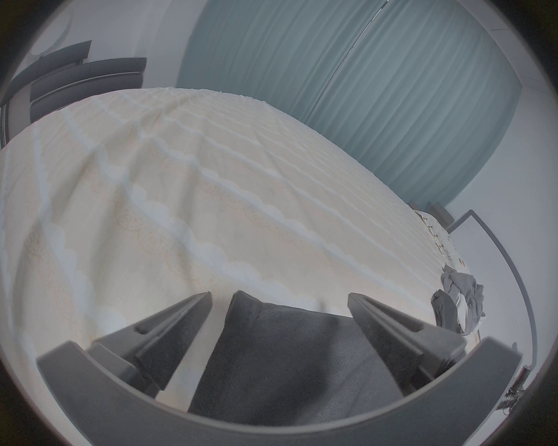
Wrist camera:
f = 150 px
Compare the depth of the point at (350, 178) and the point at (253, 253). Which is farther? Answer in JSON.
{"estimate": "point at (350, 178)"}
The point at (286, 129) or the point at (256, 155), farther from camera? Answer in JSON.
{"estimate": "point at (286, 129)"}
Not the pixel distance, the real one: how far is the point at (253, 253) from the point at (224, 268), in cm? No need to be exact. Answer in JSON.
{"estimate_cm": 3}
